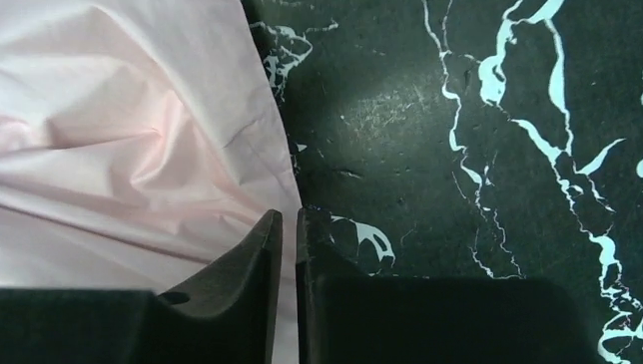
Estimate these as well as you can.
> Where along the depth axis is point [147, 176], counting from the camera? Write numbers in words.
seven inches
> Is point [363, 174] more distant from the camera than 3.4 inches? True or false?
true
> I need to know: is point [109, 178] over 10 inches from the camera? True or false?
false
